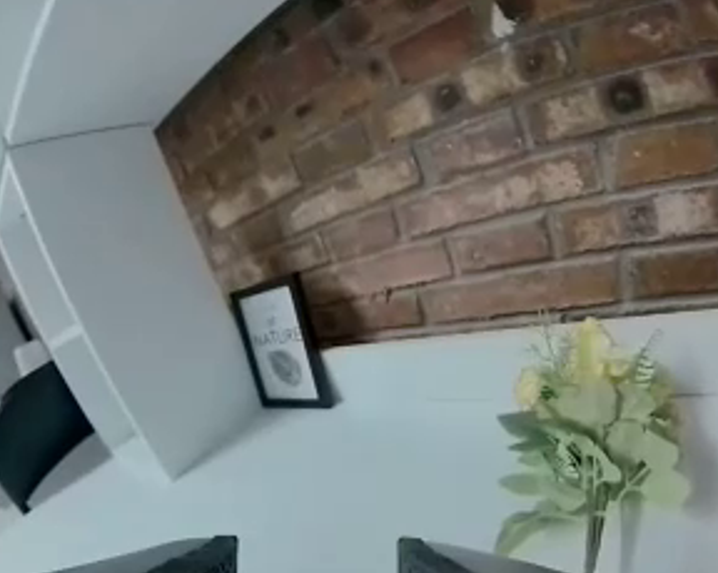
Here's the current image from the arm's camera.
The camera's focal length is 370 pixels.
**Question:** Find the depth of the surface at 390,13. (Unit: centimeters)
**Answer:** Approx. 39.5 cm

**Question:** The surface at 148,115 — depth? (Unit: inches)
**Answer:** Approx. 19.6 in

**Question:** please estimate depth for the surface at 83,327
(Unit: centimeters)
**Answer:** Approx. 39.4 cm

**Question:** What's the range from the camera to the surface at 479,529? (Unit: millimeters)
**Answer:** Approx. 252 mm

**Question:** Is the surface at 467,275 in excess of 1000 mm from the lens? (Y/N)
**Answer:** N

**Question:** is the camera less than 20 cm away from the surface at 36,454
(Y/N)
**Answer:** N

